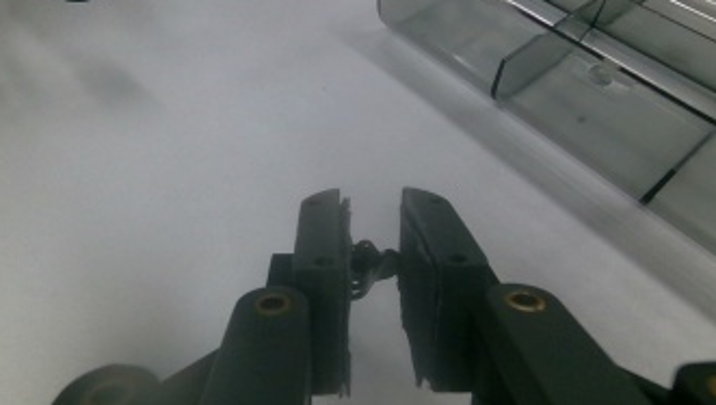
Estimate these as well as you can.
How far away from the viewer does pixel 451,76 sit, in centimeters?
about 18.9cm
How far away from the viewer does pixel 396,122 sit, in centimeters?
about 17.6cm
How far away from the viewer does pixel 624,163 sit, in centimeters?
about 14.6cm
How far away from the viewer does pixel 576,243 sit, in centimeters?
about 14.9cm
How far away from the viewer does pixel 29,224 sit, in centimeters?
about 15.0cm
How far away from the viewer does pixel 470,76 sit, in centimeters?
about 17.6cm
